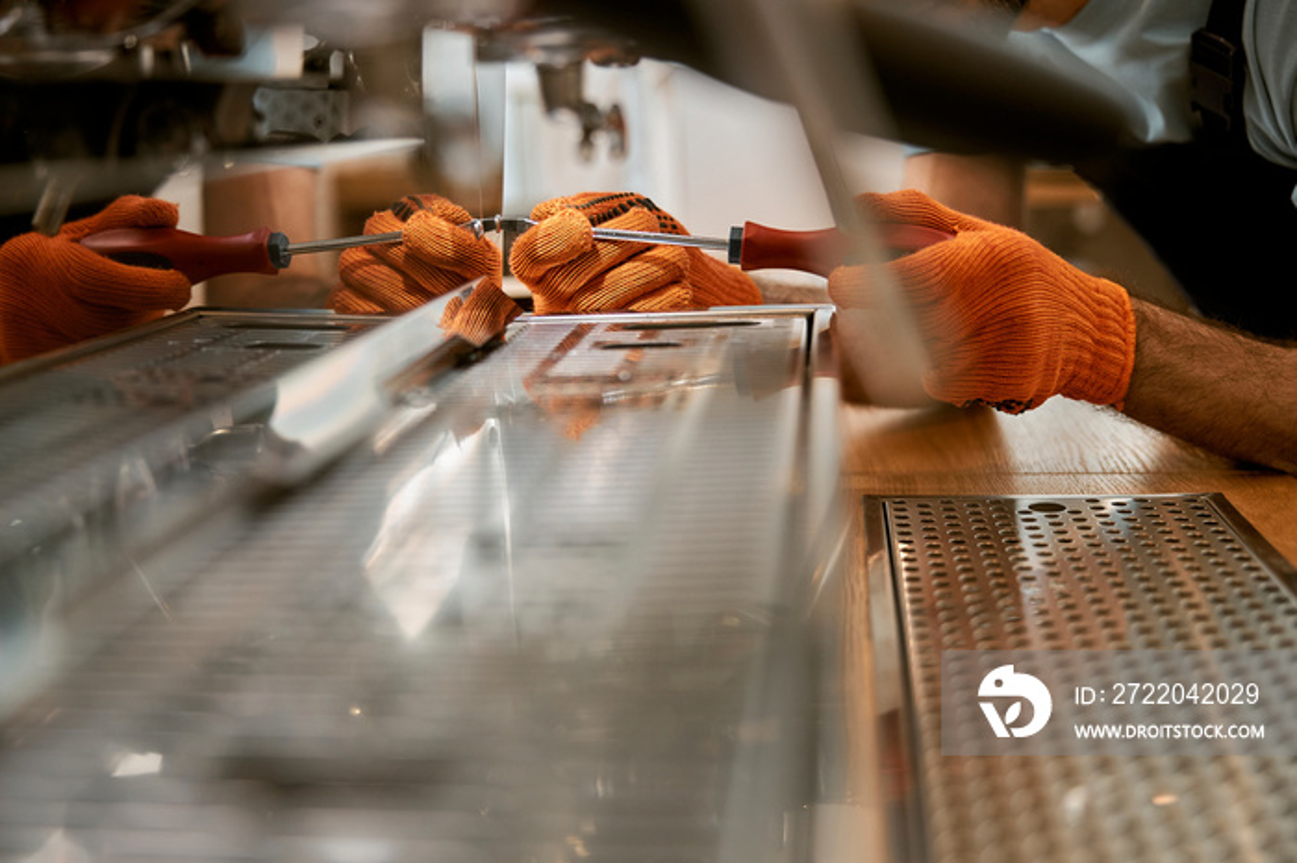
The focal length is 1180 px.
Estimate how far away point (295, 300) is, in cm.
51.4
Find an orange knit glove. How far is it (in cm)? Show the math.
Location: (999, 313)
Edges: (858, 202), (1129, 380)
Span in the image = sqrt((1129 - 858)^2 + (380 - 202)^2) = 324 px
Physical span ≈ 14.4 cm
Depth = focal length * physical span / span in the image = 1180 * 14.4 / 324 = 52.4 cm
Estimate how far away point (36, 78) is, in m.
0.368
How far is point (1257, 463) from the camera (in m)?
0.510
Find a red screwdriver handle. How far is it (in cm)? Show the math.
Location: (819, 247)
Edges: (730, 252), (953, 236)
Span in the image = sqrt((953 - 730)^2 + (252 - 236)^2) = 224 px
Physical span ≈ 10.9 cm
Depth = focal length * physical span / span in the image = 1180 * 10.9 / 224 = 57.4 cm
